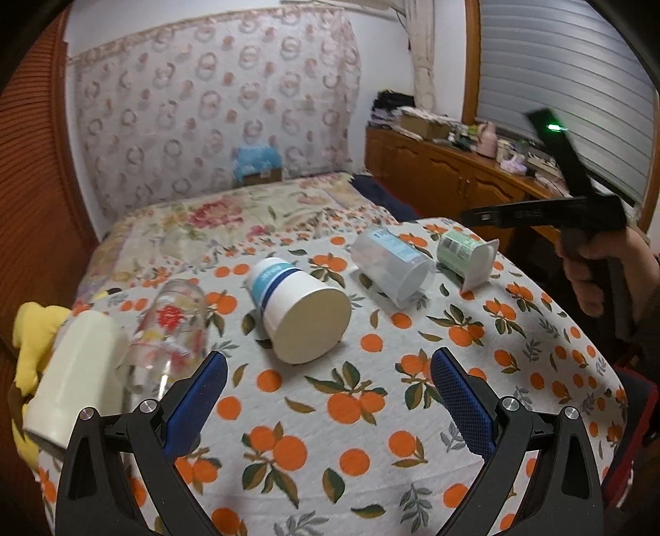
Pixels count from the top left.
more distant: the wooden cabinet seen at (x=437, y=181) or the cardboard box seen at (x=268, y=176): cardboard box
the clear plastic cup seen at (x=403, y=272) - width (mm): 54
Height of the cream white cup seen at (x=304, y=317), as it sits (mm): 68
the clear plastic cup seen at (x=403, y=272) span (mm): 95
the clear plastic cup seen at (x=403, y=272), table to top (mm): 56
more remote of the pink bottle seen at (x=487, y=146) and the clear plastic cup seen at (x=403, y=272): pink bottle
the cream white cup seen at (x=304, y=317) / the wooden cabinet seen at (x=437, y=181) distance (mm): 1610
